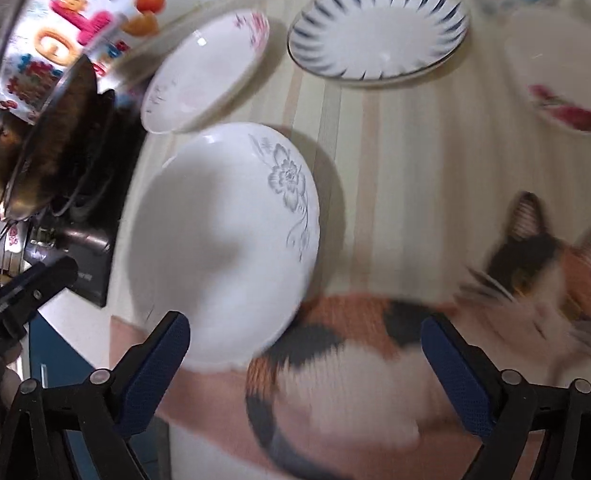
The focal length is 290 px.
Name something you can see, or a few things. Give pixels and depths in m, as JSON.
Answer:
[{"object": "cloth", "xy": [402, 337], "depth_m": 0.179}]

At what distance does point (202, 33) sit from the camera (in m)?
0.35

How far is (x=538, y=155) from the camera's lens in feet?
0.53

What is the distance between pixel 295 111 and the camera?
26.1 centimetres

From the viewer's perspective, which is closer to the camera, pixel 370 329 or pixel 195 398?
pixel 370 329

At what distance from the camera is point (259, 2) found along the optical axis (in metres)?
0.33

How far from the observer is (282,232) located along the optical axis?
235mm

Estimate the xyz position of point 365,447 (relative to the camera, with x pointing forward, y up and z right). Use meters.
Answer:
(0.168, -0.149, 0.048)

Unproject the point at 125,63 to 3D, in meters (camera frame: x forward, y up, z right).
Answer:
(0.461, 0.365, -0.362)

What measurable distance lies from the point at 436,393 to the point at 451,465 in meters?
0.06

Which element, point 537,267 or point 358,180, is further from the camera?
point 358,180

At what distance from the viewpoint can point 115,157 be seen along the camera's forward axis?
38.9cm

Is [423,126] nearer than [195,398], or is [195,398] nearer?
[423,126]

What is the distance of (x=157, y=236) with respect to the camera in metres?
0.30

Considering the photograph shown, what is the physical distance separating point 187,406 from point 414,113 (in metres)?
0.33

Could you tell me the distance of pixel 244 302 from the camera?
9.26 inches

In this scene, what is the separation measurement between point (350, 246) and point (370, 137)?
0.301 feet

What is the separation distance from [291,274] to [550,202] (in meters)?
0.20
